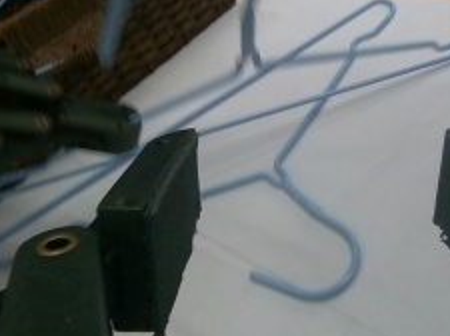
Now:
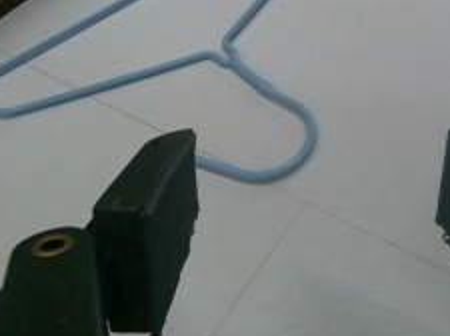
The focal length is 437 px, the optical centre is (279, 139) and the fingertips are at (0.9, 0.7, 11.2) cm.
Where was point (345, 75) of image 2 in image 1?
[382, 197]
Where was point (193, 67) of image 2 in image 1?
[250, 186]
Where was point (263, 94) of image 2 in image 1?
[311, 214]
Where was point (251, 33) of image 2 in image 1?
[298, 155]
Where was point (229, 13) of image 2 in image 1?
[279, 136]
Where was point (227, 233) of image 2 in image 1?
out of view
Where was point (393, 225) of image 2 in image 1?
out of view
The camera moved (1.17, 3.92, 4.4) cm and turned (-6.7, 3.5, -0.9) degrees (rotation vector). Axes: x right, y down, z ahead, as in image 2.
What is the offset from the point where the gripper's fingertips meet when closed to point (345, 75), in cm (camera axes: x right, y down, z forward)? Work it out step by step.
Same point in image 1: (382, 197)
Lens distortion: small
Without the rotation = (382, 197) rotated by (6.7, -3.5, 0.9) degrees = (353, 147)
Parallax in y = 147 - 75 = 72 px
Pixels from centre = 147 - 139 = 8 px
Depth = (focal length * move down - pixels from centre * move ahead) / parallax = (437 * 3.92 - 8 * 4.4) / 72 = (1713.04 - 35.2) / 72 = 1677.84 / 72 = 23.3 cm
Right of the camera = (x - centre x) * depth / focal length = (345 - 279) * 23.3 / 437 = 3.5 cm
Down from the camera = (y - centre y) * depth / focal length = (75 - 139) * 23.3 / 437 = -3.4 cm
Offset = (right, down, depth) - fingertips = (3.5, -3.4, 23.3) - (0.9, 0.7, 11.2) = (2.6, -4.1, 12.1) cm
Between the fingers? no
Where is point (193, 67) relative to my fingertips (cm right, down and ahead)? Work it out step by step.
Same point in image 1: (250, 186)
Lens distortion: small
Without the rotation = (250, 186) rotated by (6.7, -3.5, 0.9) degrees = (223, 134)
Parallax in y = 134 - 67 = 67 px
Pixels from centre = 134 - 139 = -5 px
Depth = (focal length * move down - pixels from centre * move ahead) / parallax = (437 * 3.92 - (-5) * 4.4) / 67 = (1713.04 - (-22)) / 67 = 1735.04 / 67 = 25.9 cm
Right of the camera = (x - centre x) * depth / focal length = (193 - 279) * 25.9 / 437 = -5.1 cm
Down from the camera = (y - centre y) * depth / focal length = (67 - 139) * 25.9 / 437 = -4.3 cm
Offset = (right, down, depth) - fingertips = (-5.1, -4.3, 25.9) - (0.9, 0.7, 11.2) = (-6.0, -5.0, 14.7) cm
Between the fingers? no
